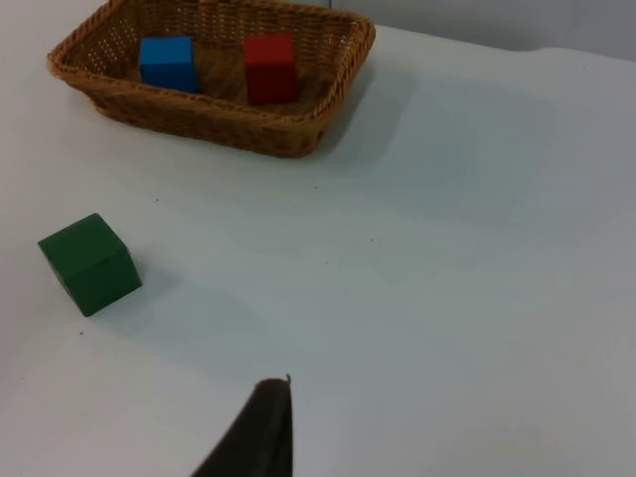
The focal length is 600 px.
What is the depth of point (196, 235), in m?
0.53
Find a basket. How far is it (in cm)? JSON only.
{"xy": [214, 123], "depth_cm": 57.0}
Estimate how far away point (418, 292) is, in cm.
47.9
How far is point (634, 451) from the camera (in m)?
0.39
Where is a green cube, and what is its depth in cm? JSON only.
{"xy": [90, 262], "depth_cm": 44.5}
